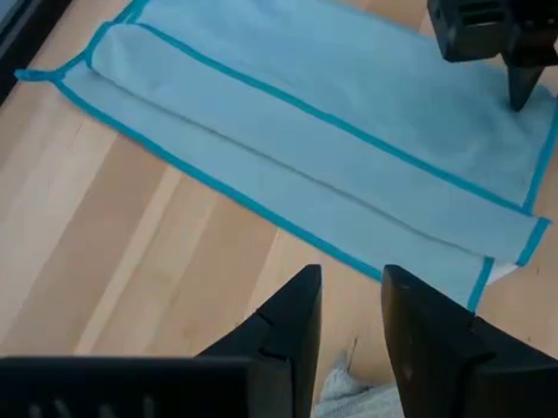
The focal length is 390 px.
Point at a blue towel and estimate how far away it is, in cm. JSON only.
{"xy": [307, 106], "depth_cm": 29.4}
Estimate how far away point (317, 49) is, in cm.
31.2
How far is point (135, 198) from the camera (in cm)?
27.5
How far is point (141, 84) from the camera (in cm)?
30.4
